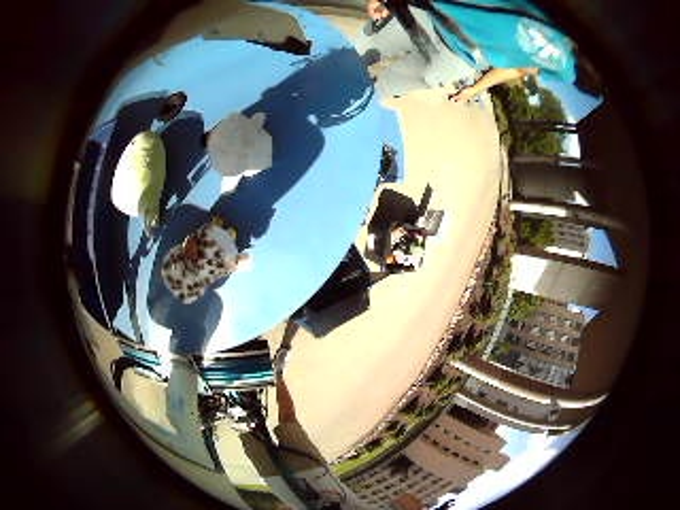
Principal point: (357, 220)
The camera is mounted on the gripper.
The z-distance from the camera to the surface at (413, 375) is 3.0 m.
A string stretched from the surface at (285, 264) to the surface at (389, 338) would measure 2.3 m.
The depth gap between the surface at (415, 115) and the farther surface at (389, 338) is 0.4 m.
